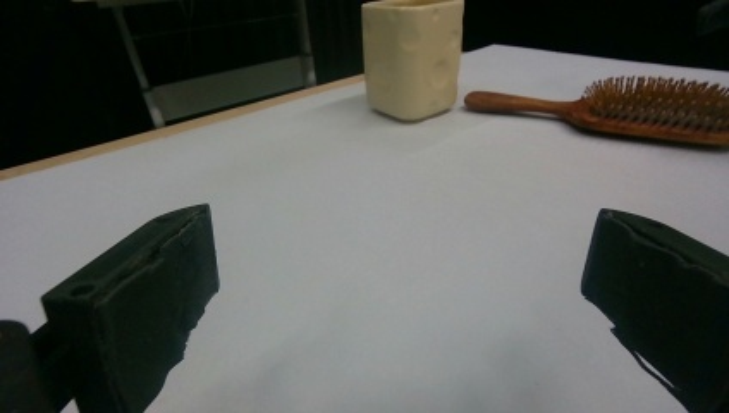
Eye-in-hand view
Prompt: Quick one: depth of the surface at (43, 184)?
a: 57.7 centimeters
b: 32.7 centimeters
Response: b

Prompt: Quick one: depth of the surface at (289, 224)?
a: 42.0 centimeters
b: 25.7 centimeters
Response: b

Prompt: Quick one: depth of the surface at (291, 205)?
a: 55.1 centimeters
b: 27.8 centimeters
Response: b

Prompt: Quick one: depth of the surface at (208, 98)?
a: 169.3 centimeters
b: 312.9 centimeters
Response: a

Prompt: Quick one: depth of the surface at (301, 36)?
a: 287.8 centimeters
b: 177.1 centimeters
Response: b

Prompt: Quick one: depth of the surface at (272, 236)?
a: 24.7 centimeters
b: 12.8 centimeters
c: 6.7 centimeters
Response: a

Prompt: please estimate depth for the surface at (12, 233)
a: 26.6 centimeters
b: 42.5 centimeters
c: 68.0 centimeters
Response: a

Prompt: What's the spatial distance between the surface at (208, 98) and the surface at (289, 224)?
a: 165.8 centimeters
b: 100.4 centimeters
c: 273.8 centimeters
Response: a

